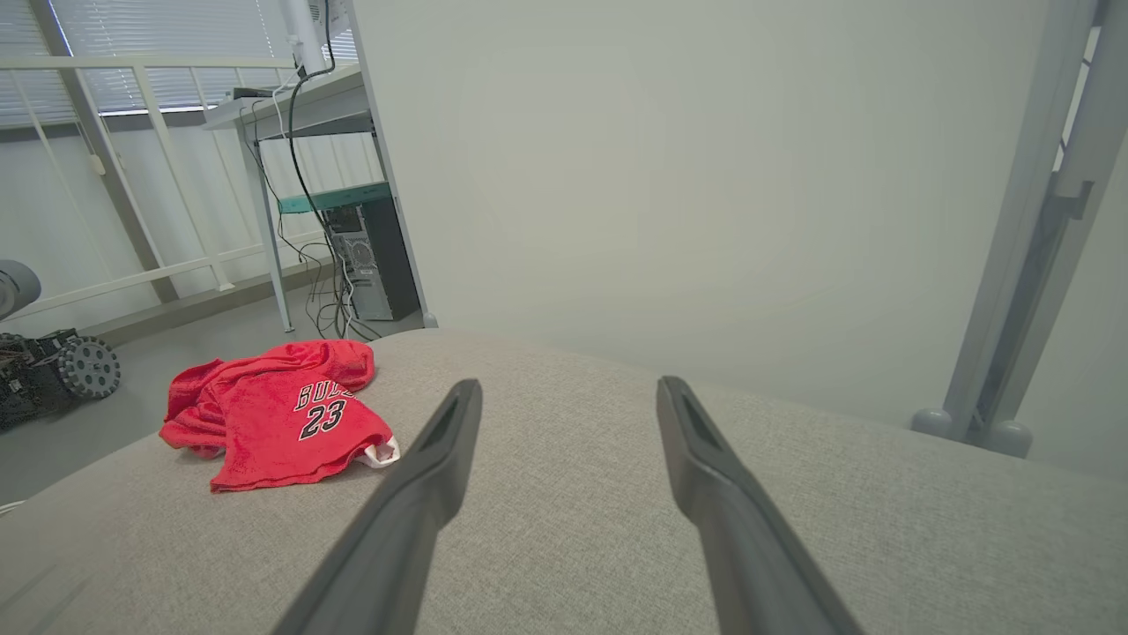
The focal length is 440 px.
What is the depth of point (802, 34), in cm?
46.0
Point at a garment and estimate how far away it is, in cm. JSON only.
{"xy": [278, 414], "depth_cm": 34.3}
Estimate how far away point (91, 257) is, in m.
1.717
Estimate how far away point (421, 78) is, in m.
0.784
